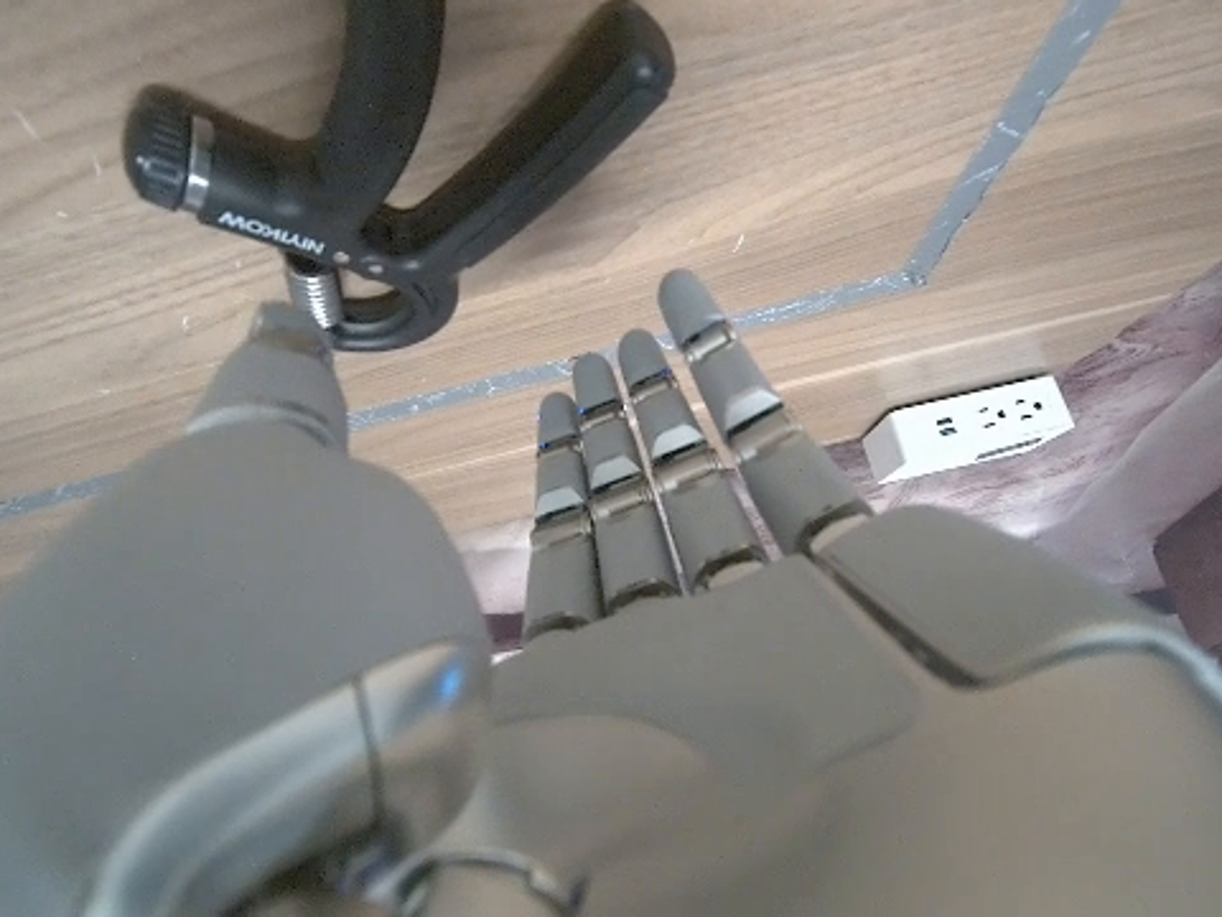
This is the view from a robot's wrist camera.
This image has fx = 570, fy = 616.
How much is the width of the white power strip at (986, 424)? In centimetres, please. 5.4 centimetres
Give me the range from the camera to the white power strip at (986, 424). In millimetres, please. 466 millimetres
